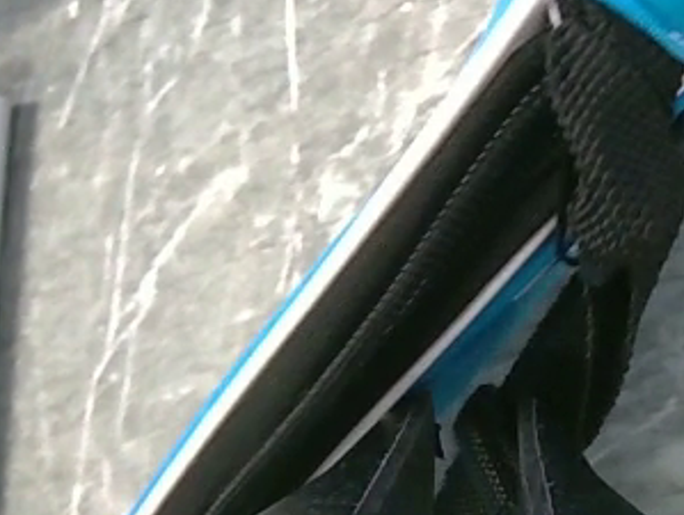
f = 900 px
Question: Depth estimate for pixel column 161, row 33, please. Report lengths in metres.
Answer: About 0.500 meters.

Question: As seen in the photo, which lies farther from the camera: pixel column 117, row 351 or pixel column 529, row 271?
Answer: Pixel column 117, row 351.

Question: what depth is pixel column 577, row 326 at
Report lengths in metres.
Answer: About 0.134 meters.

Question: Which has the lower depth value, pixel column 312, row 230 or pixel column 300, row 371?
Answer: Pixel column 300, row 371.

